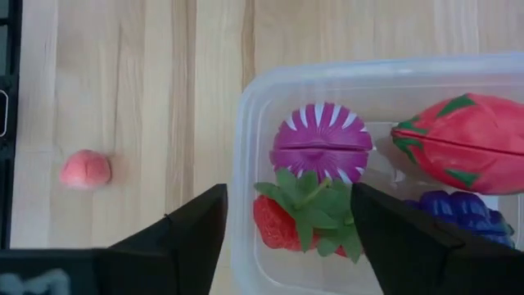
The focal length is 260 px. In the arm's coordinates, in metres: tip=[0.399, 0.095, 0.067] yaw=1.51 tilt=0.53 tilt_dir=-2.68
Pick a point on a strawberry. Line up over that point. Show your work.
Strawberry: pixel (299, 216)
Spot straight below the gripper: (297, 189)
Error right in the picture ≈ 0.002 m
Error up in the picture ≈ -0.013 m
Picture right, in the arm's axes = (cos(yaw), sin(yaw)) = (cos(1.51), sin(1.51)) = (0.061, 0.998)
Picture up, in the arm's axes = (-sin(yaw), cos(yaw)) = (-0.998, 0.061)
Move = error right · picture right + error up · picture up = 0.002 · (0.061, 0.998) + (-0.013) · (-0.998, 0.061) = (0.013, 0.001) m
Goal = tip + move = (0.399, 0.095) + (0.013, 0.001) = (0.412, 0.096) m
Length of the move = √(0.013² + 0.001²) = 0.013 m
Lined up to begin with (within 0.02 m)? 0.013 < 0.02, so yes
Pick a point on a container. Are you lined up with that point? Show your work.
Container: pixel (246, 165)
Spot straight below the gripper: (297, 189)
Error right in the picture ≈ -0.042 m
Error up in the picture ≈ 0.013 m
Picture right, in the arm's axes = (cos(yaw), sin(yaw)) = (cos(1.51), sin(1.51)) = (0.061, 0.998)
Picture up, in the arm's axes = (-sin(yaw), cos(yaw)) = (-0.998, 0.061)
Move = error right · picture right + error up · picture up = -0.042 · (0.061, 0.998) + 0.013 · (-0.998, 0.061) = (-0.016, -0.041) m
Goal = tip + move = (0.399, 0.095) + (-0.016, -0.041) = (0.383, 0.054) m
Length of the move = √((-0.016)² + (-0.041)²) = 0.044 m
Lined up (within 0.02 m)? 0.044 ≥ 0.02, so no
